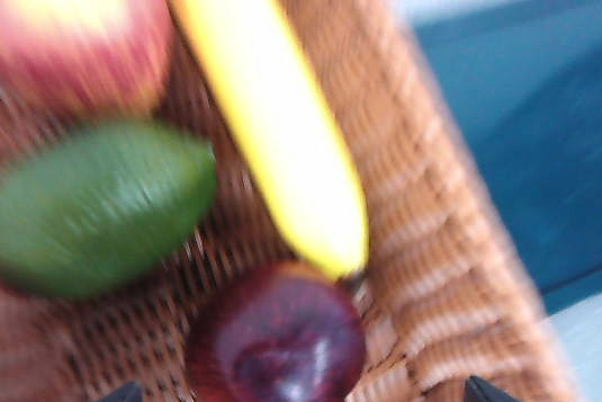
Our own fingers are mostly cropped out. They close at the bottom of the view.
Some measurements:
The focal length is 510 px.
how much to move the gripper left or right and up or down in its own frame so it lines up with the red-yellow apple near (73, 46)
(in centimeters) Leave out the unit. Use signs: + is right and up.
-7.7, 8.1
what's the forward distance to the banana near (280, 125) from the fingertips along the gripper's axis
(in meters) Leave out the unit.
0.096
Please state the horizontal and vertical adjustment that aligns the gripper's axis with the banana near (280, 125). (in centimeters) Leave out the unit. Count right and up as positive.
-1.0, 5.5
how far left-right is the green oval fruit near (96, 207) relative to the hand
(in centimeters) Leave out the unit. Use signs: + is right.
-6.9
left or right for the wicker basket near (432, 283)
right
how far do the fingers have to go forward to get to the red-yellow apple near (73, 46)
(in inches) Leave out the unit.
3.1
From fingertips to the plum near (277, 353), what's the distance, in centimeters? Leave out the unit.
3.9
